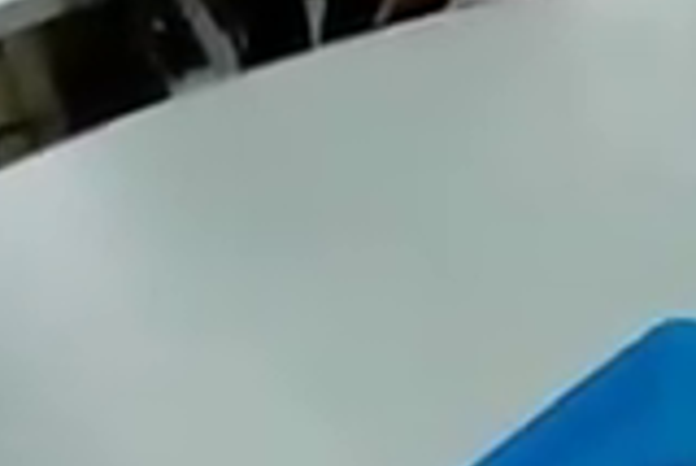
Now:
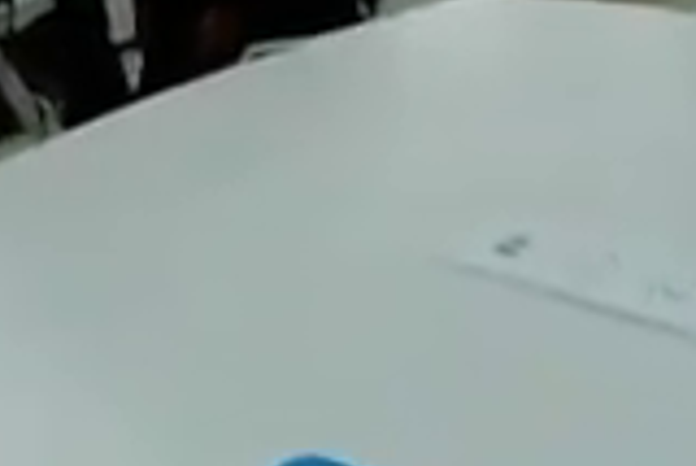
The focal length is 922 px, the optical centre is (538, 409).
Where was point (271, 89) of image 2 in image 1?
[497, 33]
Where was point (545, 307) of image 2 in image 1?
out of view
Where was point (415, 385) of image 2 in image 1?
out of view
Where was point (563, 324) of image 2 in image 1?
out of view
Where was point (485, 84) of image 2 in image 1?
out of view
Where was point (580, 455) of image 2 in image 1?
out of view
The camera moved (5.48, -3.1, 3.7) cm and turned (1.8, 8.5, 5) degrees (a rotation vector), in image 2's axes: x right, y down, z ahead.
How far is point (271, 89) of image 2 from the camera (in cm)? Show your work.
Same point in image 1: (497, 33)
Lens distortion: too large to triangulate
Estimated depth ≈ 70.6 cm
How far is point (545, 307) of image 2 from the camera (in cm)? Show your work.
Same point in image 1: out of view, so can't triangulate
Estimated depth ≈ 39.1 cm
